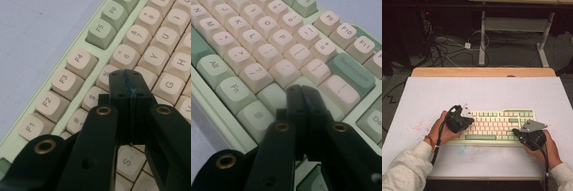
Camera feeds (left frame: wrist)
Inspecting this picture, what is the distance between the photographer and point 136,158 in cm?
10.1

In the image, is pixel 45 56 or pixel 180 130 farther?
pixel 45 56

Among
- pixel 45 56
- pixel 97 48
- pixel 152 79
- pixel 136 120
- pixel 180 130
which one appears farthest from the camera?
pixel 45 56

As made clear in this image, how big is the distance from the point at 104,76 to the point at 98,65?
14 mm

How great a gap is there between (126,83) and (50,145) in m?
0.052

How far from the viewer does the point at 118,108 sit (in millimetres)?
83

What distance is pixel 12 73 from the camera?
188 mm

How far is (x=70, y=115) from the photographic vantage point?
0.121 m

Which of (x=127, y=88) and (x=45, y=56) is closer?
(x=127, y=88)

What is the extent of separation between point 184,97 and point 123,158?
5.5 cm

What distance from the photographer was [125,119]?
0.085 meters

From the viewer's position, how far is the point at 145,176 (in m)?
0.098

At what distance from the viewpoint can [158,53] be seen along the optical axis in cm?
11.9

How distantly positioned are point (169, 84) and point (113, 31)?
59 millimetres

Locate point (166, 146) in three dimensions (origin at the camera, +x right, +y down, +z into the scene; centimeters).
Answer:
(2.6, 1.9, 6.0)

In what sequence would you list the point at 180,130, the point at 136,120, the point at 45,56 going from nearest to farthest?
the point at 180,130 → the point at 136,120 → the point at 45,56

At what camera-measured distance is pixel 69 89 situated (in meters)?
0.122

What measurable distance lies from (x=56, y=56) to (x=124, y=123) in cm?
12.2

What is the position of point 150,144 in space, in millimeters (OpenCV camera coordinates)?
(26, 23, 80)

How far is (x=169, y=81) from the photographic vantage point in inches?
4.36

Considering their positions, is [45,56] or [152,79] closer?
[152,79]

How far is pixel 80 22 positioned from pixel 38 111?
11.5 centimetres

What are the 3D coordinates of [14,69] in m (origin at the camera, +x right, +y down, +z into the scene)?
(-0.083, -0.027, 0.189)
